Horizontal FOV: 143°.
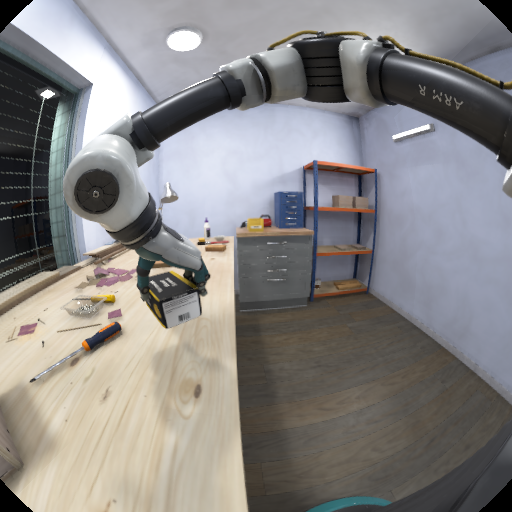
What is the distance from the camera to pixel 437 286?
140.9 centimetres

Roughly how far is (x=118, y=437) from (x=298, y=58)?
0.51m

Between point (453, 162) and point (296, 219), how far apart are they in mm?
1808

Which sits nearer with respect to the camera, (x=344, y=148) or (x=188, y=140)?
(x=188, y=140)

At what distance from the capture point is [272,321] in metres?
2.06

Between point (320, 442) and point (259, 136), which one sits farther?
point (259, 136)

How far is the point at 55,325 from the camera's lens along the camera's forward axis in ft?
1.10

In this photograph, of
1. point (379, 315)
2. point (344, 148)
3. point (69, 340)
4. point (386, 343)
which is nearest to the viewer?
point (69, 340)

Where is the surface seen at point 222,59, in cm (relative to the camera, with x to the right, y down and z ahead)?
(-30.2, -177.3, 122.0)

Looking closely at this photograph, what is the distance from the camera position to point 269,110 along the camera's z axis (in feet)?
7.26

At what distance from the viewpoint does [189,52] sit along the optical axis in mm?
1048

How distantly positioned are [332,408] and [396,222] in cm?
207.0

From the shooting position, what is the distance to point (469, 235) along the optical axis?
40.21 inches

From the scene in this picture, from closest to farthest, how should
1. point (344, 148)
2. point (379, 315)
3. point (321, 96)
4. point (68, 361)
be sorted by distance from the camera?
point (321, 96) < point (68, 361) < point (379, 315) < point (344, 148)

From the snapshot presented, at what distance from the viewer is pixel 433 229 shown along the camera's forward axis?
4.744 feet

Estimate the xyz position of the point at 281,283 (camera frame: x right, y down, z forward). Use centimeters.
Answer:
(27.7, 29.9, 219.8)

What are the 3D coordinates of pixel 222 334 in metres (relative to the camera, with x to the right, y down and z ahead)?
(-0.069, 0.161, 0.396)

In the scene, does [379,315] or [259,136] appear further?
[259,136]

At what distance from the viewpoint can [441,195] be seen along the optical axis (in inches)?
50.60

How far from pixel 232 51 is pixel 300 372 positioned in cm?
267.8

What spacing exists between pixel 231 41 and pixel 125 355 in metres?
2.02

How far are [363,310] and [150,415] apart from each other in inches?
96.25

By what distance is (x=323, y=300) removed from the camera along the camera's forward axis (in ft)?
8.13
